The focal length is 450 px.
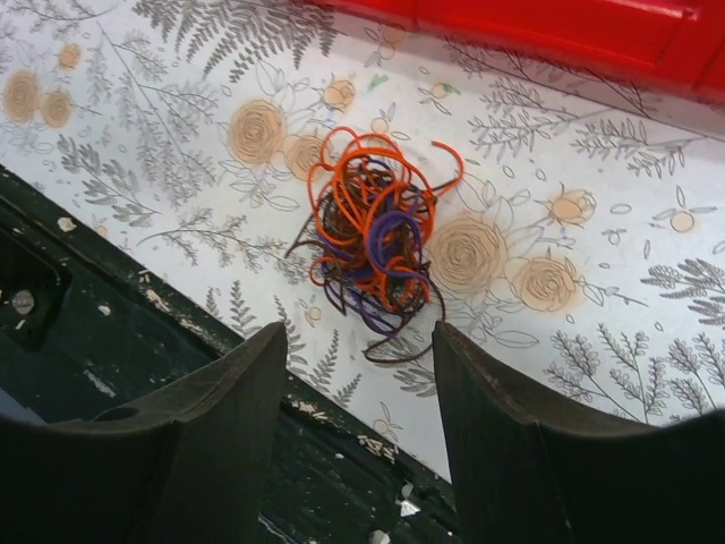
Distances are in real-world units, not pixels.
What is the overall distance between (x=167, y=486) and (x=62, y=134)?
357 mm

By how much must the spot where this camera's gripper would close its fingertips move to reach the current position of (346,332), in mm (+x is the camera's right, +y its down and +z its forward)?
(-8, 12, 103)

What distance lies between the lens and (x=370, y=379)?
0.25 meters

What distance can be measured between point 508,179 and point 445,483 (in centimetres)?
16.3

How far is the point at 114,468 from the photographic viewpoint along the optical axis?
4.8cm

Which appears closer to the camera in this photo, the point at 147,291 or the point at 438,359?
the point at 438,359

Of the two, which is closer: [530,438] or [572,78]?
[530,438]

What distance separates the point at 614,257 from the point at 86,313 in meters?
0.34

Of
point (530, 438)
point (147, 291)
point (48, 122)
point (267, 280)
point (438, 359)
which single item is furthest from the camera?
point (48, 122)

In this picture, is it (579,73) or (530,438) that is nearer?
(530,438)

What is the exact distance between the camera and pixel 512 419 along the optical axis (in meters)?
0.07

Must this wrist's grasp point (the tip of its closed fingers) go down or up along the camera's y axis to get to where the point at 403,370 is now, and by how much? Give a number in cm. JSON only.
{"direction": "down", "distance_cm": 3.1}

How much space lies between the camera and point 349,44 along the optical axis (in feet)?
0.83

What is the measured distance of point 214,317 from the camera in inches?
11.26

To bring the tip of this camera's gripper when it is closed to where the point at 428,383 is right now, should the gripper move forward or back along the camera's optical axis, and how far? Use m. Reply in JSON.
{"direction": "forward", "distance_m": 0.087}

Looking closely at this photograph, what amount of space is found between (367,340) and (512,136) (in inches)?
5.15

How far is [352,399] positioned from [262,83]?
196mm

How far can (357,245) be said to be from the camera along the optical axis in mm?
208

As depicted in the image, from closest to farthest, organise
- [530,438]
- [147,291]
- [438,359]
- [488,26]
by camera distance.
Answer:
[530,438] < [438,359] < [488,26] < [147,291]

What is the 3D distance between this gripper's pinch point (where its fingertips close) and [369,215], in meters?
0.06

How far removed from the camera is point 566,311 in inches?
8.45

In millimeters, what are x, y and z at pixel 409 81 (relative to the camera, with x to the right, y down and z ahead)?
(25, -106, 240)

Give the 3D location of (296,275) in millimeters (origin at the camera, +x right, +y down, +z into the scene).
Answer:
(-39, -1, 262)

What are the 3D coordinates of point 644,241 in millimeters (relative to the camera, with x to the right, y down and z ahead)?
(130, -16, 204)

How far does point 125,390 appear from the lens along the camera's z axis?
307 mm

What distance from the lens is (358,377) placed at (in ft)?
0.82

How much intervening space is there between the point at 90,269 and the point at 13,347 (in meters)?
0.10
